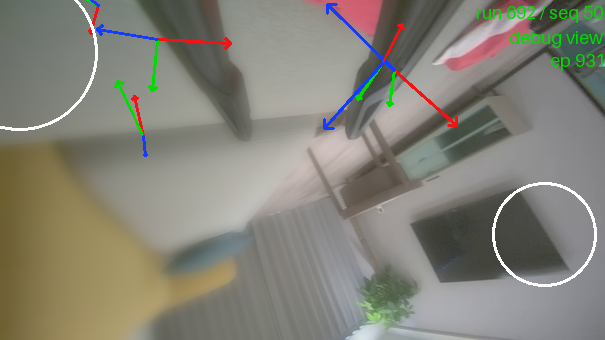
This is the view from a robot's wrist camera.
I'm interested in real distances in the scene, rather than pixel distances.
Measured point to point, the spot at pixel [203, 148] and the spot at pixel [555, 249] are 2.73m apart.
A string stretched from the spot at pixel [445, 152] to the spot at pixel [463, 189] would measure 0.56m.
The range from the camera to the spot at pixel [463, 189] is 2.39m.
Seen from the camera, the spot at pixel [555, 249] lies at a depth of 1.78m.
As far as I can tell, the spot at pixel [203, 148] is 0.50m from the camera.
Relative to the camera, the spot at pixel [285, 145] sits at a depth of 0.62m.
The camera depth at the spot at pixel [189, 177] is 0.54m.
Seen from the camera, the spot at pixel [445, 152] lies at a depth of 2.16m.
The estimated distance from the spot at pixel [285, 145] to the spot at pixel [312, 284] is 3.64m.
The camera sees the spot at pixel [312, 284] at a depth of 3.58m.
